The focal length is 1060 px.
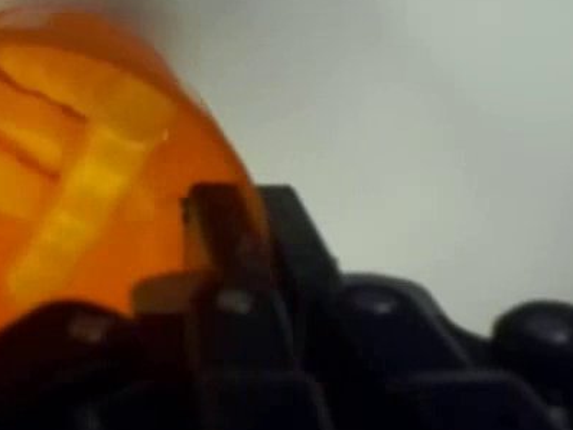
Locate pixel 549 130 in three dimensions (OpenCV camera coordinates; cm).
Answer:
(6.1, -2.1, 27.3)

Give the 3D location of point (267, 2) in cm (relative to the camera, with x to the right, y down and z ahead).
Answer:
(-0.4, -4.6, 23.2)

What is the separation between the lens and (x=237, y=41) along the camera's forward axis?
0.765 ft

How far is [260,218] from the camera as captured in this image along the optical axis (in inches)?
6.27

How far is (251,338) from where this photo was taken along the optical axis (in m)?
0.123

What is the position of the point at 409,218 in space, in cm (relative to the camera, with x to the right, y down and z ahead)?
(2.8, 0.0, 26.9)

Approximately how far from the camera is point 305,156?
0.251 metres

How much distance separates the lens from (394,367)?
120 millimetres

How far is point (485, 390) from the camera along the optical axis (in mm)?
111

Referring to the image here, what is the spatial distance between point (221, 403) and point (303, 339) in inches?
1.48

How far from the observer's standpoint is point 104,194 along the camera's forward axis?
0.190 metres

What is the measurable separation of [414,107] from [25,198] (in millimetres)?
103

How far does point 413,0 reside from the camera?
24.5 centimetres

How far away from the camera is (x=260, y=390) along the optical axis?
10.7cm

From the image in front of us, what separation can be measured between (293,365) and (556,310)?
3.6 cm
